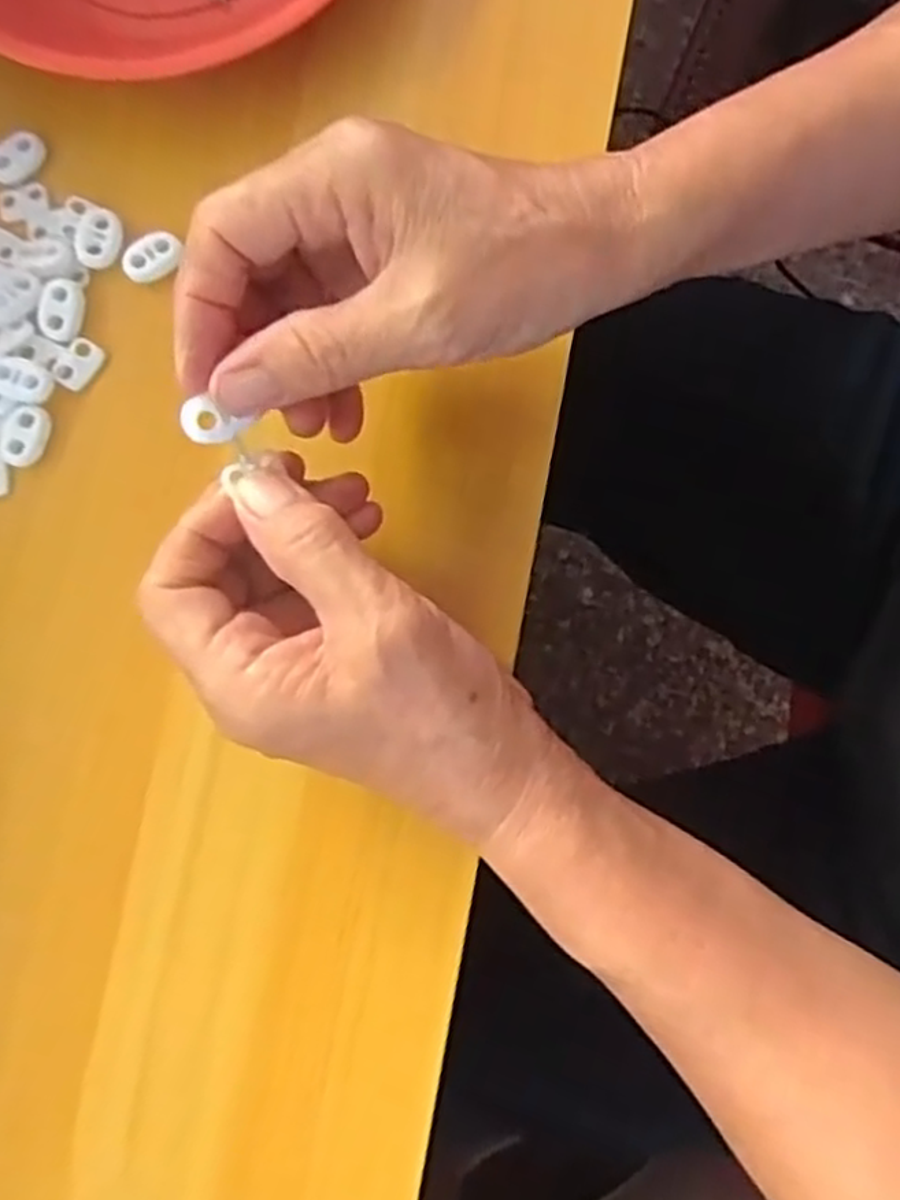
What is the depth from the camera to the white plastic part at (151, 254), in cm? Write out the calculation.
Opposite edges: (121, 257), (180, 257)
Real size across the view ≈ 2.2 cm
Size in pixels = 180 − 121 = 59 px
Focal length ≈ 920 px
Depth = focal length × real size / size in pixels = 920 × 2.2 / 59 = 34.3 cm
